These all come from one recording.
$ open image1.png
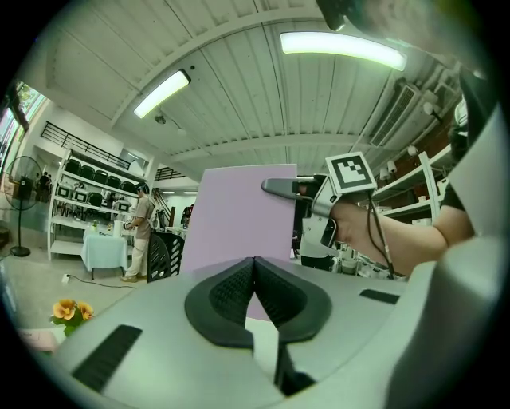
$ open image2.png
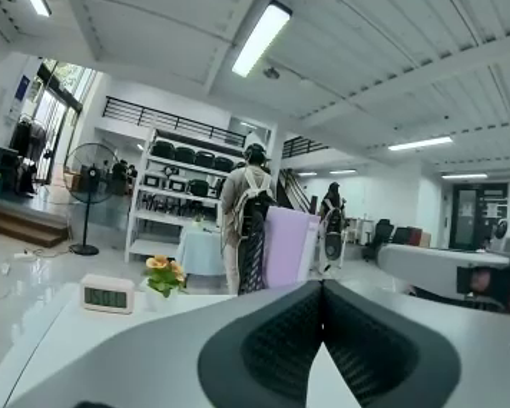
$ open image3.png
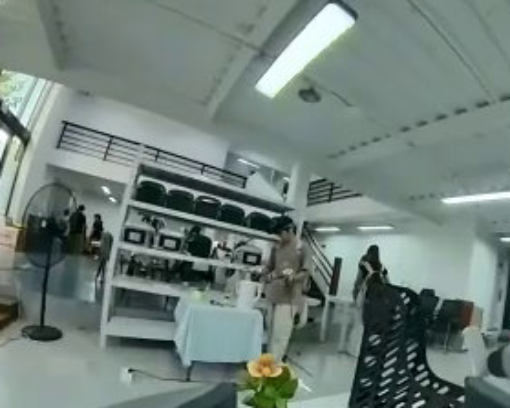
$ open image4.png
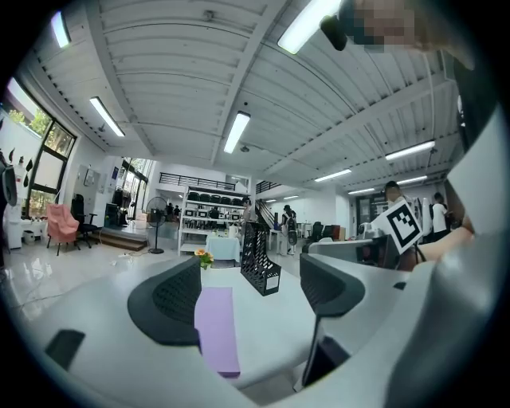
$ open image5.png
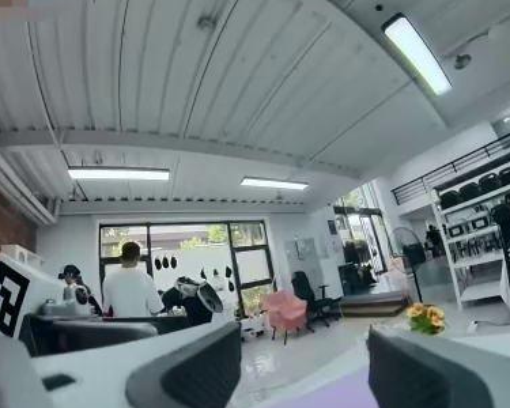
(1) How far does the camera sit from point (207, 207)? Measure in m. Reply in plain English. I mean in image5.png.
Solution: About 4.22 meters from the camera.
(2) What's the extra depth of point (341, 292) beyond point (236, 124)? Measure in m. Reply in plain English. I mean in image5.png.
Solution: 2.00 meters, approximately.
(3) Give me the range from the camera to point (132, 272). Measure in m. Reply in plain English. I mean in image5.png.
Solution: 1.53 meters from the camera.
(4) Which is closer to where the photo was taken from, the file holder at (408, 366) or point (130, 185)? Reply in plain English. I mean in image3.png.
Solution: The file holder at (408, 366) is closer to the camera.
